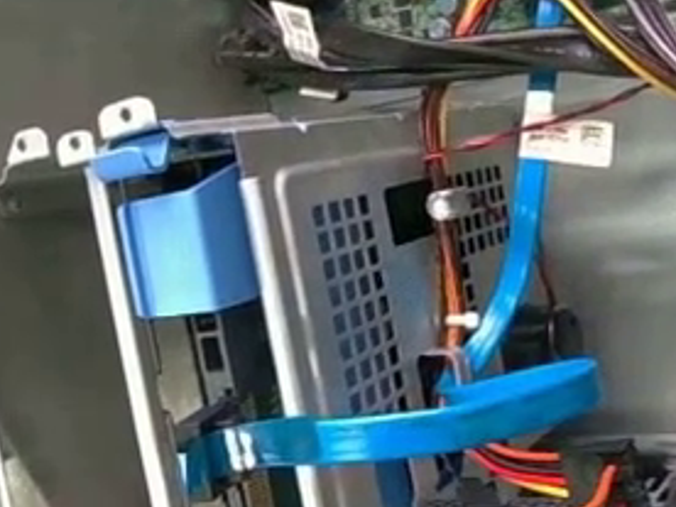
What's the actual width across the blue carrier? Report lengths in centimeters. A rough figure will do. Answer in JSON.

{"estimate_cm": 3}

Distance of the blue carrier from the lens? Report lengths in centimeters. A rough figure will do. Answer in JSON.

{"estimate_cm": 21}

